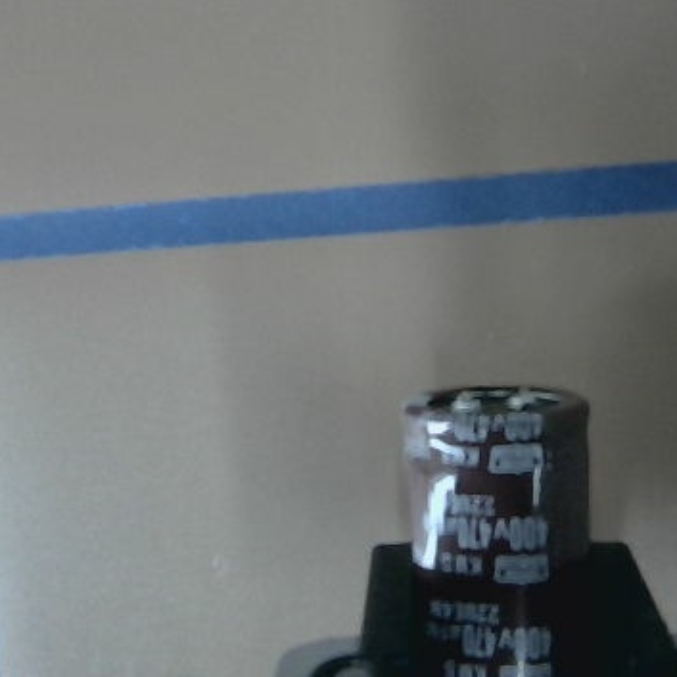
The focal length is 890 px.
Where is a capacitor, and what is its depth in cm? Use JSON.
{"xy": [497, 465], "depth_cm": 13.7}
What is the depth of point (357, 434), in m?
0.184
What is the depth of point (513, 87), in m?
0.177
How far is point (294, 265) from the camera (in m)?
0.185
